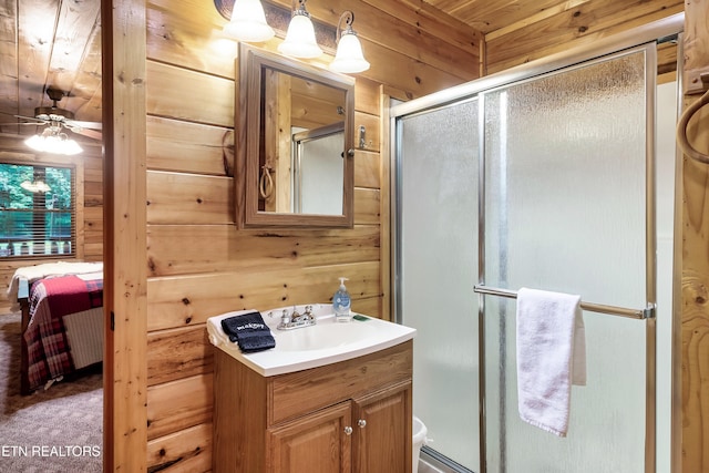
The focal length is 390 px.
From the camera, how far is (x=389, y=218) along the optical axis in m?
1.99

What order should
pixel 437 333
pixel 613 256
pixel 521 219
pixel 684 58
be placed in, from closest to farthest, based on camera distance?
pixel 684 58
pixel 613 256
pixel 521 219
pixel 437 333

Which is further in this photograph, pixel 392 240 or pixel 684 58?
pixel 392 240

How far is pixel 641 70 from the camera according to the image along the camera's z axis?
48.1 inches

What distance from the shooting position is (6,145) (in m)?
4.71

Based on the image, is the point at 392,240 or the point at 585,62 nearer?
the point at 585,62

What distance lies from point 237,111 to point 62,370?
265cm

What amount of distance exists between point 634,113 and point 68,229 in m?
6.03

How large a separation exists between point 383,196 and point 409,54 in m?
0.79

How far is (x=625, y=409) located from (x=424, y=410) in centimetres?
91

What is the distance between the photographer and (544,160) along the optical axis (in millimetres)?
1503

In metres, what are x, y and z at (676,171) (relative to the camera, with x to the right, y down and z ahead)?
(0.89, -0.18, 1.08)

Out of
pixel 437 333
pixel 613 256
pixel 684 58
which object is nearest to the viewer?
pixel 684 58

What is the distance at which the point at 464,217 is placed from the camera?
176 cm

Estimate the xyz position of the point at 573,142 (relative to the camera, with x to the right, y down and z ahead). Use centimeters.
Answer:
(80, -34, 142)

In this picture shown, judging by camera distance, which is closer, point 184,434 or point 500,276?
point 184,434

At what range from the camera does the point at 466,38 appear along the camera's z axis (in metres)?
2.39

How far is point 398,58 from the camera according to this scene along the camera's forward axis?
2.04 meters

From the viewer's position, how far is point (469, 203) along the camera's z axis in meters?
1.74

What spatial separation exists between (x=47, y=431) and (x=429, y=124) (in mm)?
2749

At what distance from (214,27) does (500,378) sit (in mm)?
1776

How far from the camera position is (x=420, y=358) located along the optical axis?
197 centimetres

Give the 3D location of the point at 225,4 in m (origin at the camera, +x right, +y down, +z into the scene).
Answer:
(-0.48, -0.86, 1.45)
